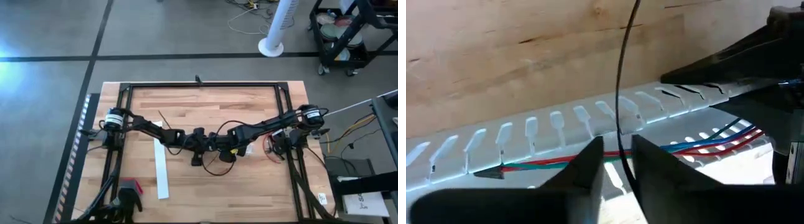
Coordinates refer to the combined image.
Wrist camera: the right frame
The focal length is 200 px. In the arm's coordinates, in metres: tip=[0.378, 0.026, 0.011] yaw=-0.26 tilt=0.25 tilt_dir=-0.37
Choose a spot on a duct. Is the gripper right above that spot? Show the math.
Duct: at (530, 139)
Going straight down, the gripper lands at: (618, 139)
Offset right in the image: about -0.048 m
Offset up in the image: about 0.002 m
Image right, in the arm's axes = (cos(yaw), sin(yaw)) = (cos(-0.26), sin(-0.26)) = (0.966, -0.257)
Image up, in the arm's axes = (-sin(yaw), cos(yaw)) = (0.257, 0.966)
Move = offset right * image right + offset up * image up = -0.048 * (0.966, -0.257) + 0.002 * (0.257, 0.966) = (-0.046, 0.014) m
Goal = tip + move = (0.378, 0.026) + (-0.046, 0.014) = (0.332, 0.040) m
Length of the move = sqrt((-0.046)^2 + 0.014^2) = 0.048 m
Lined up (within 0.02 m)? 0.048 >= 0.02, so no
